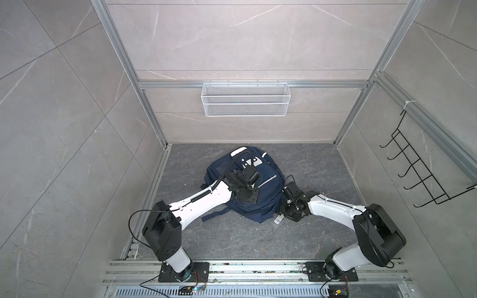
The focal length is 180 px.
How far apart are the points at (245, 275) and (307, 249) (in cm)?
29.5
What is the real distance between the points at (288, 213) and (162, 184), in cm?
70.3
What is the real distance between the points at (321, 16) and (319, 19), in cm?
1.3
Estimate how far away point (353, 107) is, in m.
1.053
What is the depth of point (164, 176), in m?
1.067
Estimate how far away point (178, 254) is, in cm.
56.3
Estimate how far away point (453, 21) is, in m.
0.589
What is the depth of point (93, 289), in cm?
71.4
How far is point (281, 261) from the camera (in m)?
0.790
